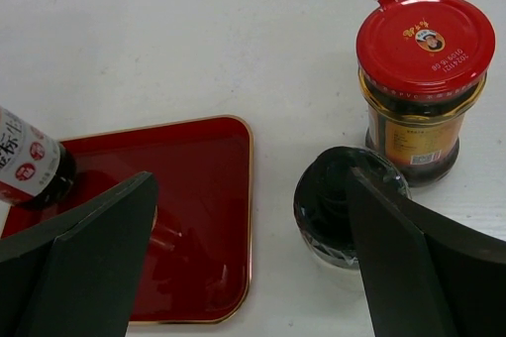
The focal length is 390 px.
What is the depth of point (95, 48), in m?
0.475
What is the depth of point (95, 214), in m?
0.099
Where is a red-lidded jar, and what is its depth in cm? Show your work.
Pixel: (425, 46)
Opposite edges: (358, 62), (470, 105)
Apparent size = √((470 - 358)² + (105 - 62)²) = 120 px
True size ≈ 6.1 cm
Distance from the camera = focal length · true size / apparent size = 390 · 6.1 / 120 = 19.8 cm
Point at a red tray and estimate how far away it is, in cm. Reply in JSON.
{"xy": [196, 271], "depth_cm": 30.3}
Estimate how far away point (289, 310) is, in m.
0.274
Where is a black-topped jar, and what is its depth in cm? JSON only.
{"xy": [322, 211], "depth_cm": 18.3}
